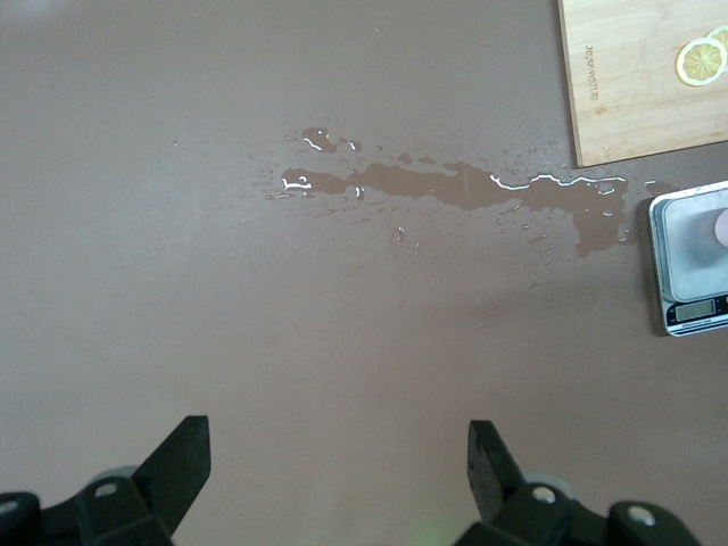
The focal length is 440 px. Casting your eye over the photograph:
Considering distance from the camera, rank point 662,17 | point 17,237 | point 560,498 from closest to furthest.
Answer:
point 560,498 < point 662,17 < point 17,237

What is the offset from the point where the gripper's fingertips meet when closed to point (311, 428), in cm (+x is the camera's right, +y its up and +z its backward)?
(-7.5, -16.6, -50.3)

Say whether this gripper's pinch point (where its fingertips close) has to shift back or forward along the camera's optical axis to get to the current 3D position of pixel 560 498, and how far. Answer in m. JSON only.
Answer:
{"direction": "back", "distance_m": 0.063}

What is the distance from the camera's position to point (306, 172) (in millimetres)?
614

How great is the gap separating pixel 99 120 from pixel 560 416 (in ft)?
2.595

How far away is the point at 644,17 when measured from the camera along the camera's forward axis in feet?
1.869

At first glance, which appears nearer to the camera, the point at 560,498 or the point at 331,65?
the point at 560,498

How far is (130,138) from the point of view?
608 mm

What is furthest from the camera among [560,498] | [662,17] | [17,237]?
[17,237]

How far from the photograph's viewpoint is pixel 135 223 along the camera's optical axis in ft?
2.050

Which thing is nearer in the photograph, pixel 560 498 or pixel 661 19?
pixel 560 498

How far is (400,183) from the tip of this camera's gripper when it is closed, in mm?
494

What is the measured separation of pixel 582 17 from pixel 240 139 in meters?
0.484

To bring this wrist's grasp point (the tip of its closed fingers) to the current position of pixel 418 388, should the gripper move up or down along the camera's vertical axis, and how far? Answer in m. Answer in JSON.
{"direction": "down", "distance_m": 0.103}

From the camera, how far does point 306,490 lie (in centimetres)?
68.2

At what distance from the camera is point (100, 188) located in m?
0.618

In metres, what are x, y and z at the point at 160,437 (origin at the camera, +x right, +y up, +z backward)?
(-0.317, -0.245, -0.671)

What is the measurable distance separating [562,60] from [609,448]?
0.571 m

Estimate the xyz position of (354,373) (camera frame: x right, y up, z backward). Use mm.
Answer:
(-20, -142, -656)

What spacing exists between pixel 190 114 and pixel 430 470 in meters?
0.627

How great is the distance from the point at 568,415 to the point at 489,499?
618 mm

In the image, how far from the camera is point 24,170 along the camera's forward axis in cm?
61.4

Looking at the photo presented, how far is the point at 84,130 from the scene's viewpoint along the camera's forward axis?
0.606m

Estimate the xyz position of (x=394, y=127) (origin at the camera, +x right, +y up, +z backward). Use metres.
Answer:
(0.036, 0.206, -0.605)

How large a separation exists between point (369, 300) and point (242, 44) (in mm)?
390

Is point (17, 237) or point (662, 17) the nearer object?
point (662, 17)

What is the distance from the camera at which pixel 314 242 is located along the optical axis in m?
0.628
